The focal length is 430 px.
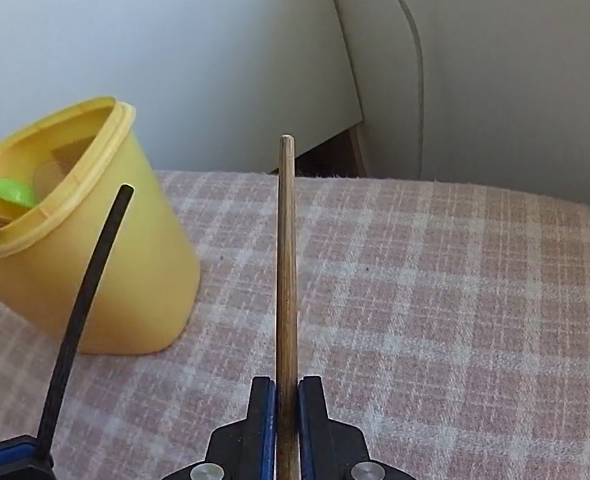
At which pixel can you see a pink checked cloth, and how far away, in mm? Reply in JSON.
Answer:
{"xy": [503, 339], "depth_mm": 217}

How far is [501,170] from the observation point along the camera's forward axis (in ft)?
1.294

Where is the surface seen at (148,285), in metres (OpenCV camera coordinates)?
(-0.085, 0.025, 0.240)

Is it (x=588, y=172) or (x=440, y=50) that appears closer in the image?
(x=588, y=172)

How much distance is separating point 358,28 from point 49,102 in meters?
0.367

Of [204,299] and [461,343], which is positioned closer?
[461,343]

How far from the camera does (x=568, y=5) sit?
0.736 feet

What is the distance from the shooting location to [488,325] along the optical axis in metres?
0.225

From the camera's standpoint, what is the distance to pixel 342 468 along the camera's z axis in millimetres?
78

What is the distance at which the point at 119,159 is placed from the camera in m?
0.205

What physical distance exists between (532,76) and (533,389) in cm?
24.6

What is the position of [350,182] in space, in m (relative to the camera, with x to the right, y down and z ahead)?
(0.043, -0.045, 0.334)

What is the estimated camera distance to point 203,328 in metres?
0.277

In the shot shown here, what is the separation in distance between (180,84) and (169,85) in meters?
0.013

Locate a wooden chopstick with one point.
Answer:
(287, 268)

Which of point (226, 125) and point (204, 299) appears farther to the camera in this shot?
point (226, 125)

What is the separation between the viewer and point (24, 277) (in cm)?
19.5

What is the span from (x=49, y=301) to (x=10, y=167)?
0.121 metres

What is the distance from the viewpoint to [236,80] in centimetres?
49.0
